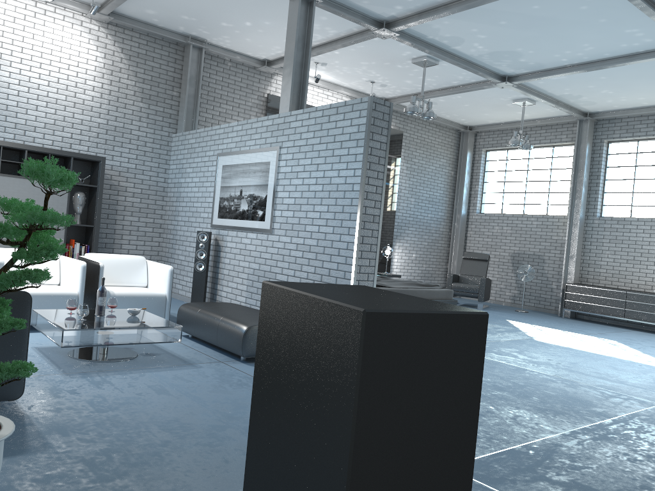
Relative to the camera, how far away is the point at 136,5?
7.67 metres

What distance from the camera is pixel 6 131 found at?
7452 mm

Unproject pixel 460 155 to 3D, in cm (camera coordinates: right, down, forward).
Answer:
(310, -212, 1326)

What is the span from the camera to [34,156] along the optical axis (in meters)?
7.49

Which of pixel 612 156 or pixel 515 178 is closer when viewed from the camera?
pixel 612 156

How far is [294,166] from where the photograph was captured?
632 centimetres

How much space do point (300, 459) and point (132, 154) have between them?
28.2 feet

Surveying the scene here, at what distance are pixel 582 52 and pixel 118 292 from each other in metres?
6.81

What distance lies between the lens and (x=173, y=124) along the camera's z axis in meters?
8.89

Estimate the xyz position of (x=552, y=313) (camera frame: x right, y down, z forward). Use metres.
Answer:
(4.59, 1.39, 11.55)

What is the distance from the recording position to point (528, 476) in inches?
113

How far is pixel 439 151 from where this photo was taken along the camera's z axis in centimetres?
1294

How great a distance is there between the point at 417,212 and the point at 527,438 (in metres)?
9.39

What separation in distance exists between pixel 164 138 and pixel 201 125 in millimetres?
691

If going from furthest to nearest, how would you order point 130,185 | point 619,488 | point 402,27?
1. point 130,185
2. point 402,27
3. point 619,488

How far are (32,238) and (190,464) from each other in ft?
4.12

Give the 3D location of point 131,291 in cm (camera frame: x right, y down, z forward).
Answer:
(-199, 46, 576)

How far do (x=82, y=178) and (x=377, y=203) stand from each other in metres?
4.38

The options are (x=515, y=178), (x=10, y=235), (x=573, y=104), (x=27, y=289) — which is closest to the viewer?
(x=10, y=235)

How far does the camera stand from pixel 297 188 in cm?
625

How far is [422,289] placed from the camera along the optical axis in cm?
927

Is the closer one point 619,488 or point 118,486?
point 118,486

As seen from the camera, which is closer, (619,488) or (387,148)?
(619,488)
